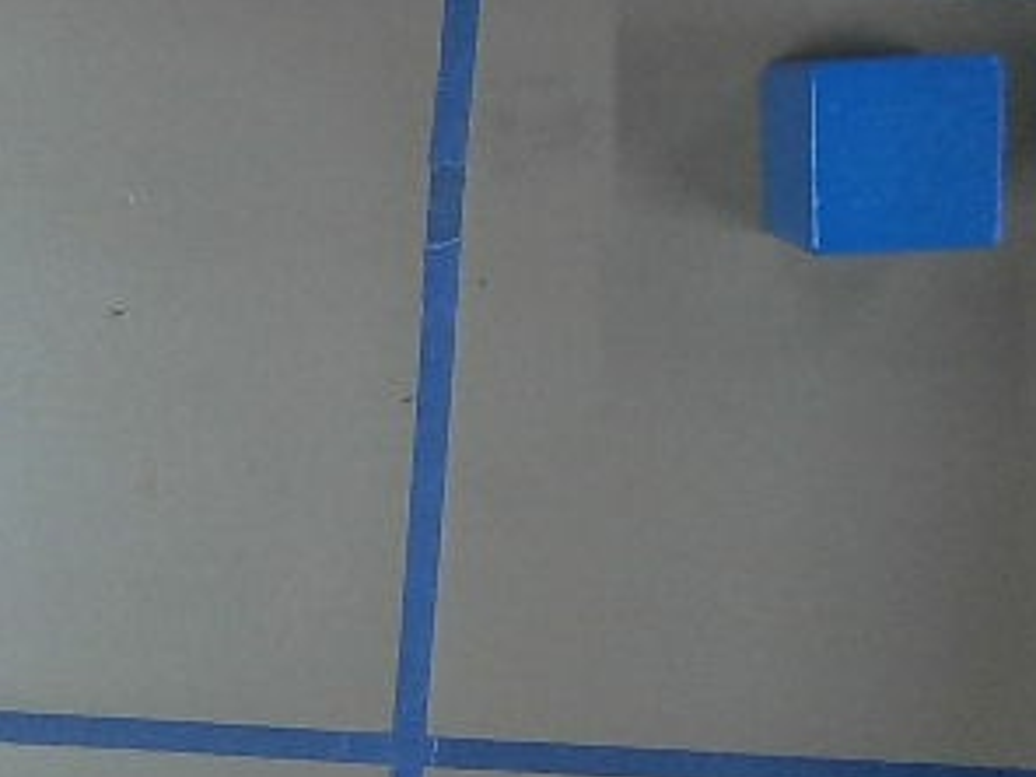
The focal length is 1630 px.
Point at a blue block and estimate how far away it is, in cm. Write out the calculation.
Location: (880, 148)
Endpoints: (764, 155), (1006, 155)
Apparent span = 1006 − 764 = 242 px
Real span ≈ 6.1 cm
Depth = focal length × real span / apparent span = 1630 × 6.1 / 242 = 41.1 cm
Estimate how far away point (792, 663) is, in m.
0.485
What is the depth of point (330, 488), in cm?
47.7
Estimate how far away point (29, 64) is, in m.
0.458
